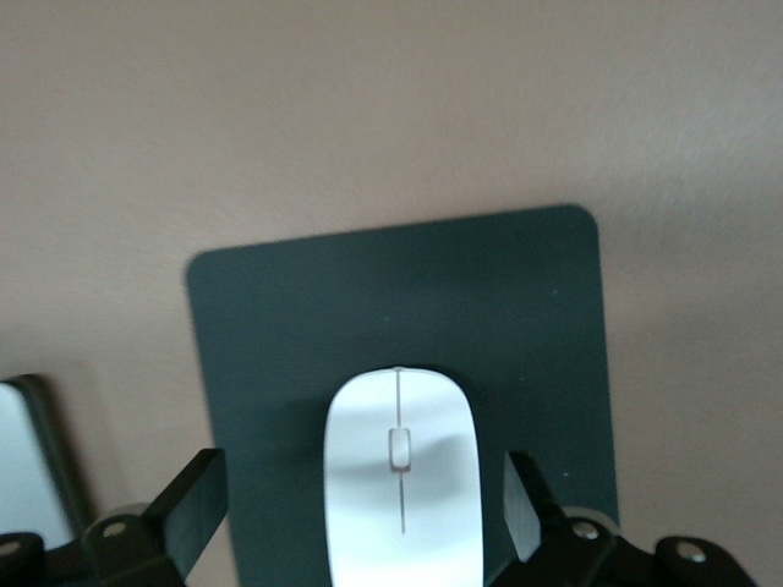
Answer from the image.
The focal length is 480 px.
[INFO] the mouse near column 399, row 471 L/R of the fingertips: Right
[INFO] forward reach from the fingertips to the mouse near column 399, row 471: 0.9 centimetres
